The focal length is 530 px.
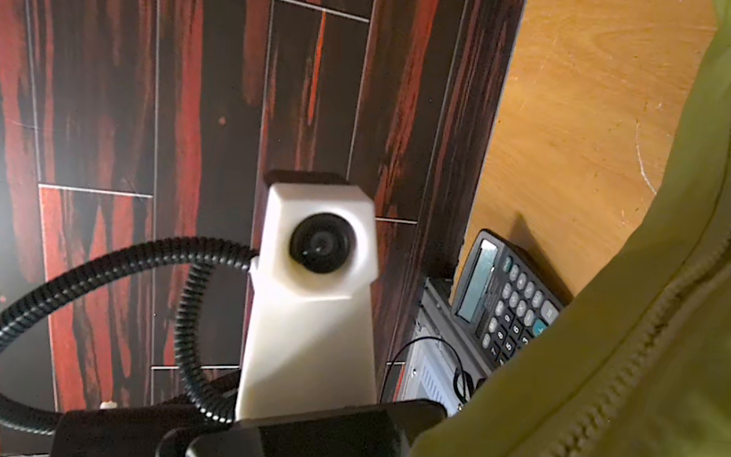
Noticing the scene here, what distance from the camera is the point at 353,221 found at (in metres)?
0.175

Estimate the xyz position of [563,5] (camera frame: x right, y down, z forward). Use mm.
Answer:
(202, -208, 529)

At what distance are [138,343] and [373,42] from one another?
0.471 metres

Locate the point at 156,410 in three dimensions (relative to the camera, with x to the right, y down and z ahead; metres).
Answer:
(-0.093, 0.078, 0.243)

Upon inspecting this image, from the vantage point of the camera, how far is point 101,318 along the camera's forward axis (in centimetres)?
69.5

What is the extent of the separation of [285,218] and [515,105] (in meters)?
0.492

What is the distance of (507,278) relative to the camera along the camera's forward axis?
1.756 feet

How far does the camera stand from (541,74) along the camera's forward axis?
55.5 cm

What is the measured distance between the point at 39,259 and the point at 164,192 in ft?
0.521

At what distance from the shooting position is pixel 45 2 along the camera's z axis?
56.9cm

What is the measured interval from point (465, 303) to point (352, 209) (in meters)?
0.463

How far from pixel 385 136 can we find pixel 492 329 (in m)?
0.281

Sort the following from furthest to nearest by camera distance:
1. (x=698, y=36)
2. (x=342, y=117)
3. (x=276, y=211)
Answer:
(x=342, y=117), (x=698, y=36), (x=276, y=211)

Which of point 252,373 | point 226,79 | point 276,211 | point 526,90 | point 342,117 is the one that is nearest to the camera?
point 276,211

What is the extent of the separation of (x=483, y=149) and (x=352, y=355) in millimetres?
589

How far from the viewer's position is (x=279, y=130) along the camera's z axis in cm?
66.4

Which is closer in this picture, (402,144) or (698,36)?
(698,36)

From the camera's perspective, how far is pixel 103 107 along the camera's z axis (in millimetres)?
612

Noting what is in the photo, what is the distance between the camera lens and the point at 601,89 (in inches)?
18.23

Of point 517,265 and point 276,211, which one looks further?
point 517,265

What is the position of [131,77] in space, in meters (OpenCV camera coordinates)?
(-0.246, -0.148, 0.609)

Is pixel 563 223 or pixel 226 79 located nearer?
pixel 563 223

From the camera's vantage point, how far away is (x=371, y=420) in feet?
0.566
